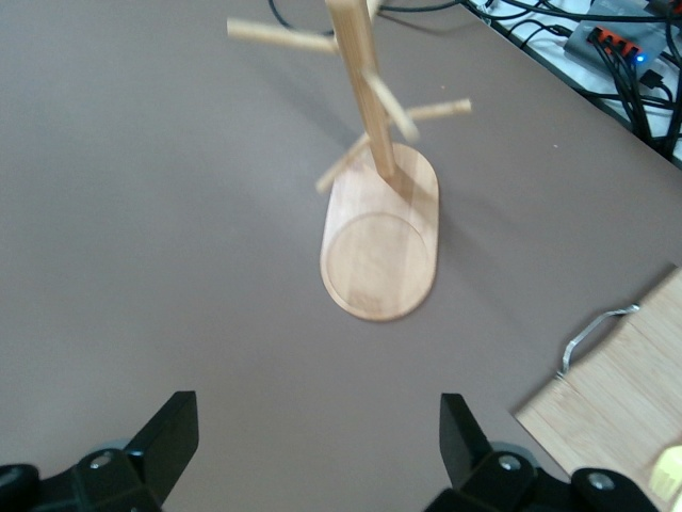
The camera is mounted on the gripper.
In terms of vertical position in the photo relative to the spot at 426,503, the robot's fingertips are further up.
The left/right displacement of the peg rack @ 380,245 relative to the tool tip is 2 inches to the right.
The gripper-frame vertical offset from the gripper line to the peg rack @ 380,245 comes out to 2 inches up.
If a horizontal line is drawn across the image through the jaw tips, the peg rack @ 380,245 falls above it.
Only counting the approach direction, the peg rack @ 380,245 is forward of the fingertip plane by 13 inches.
